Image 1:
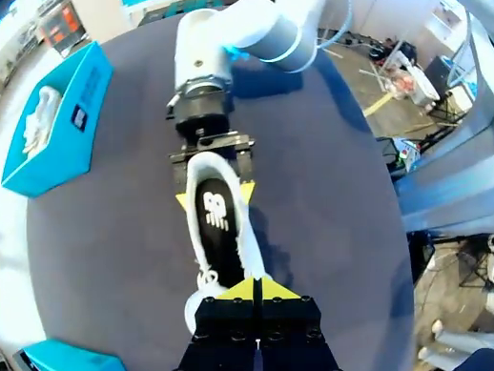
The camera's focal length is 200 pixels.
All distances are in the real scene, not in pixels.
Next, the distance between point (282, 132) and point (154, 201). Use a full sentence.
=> Measured point to point, point (282, 132) and point (154, 201) are 10.7 inches apart.
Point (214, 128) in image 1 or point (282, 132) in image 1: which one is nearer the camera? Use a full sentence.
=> Of the two, point (214, 128) in image 1 and point (282, 132) in image 1, the one nearest the camera is point (214, 128) in image 1.
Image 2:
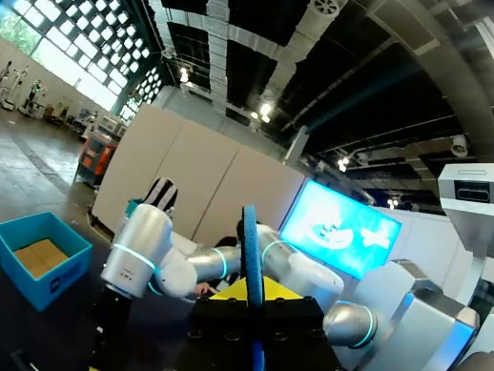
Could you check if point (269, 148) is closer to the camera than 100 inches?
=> No
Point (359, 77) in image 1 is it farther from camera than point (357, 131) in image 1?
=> Yes
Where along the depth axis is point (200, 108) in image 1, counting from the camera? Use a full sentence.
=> Point (200, 108) in image 1 sits 9.4 inches from the camera.
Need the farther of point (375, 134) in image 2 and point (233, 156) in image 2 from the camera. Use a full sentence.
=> Checking point (375, 134) in image 2 against point (233, 156) in image 2, the farther from the camera turns out to be point (375, 134) in image 2.
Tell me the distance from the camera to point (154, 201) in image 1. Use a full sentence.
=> The depth of point (154, 201) in image 1 is 13.2 inches.
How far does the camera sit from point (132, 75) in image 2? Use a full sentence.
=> Along the camera's viewing axis, point (132, 75) in image 2 is 232.5 inches out.
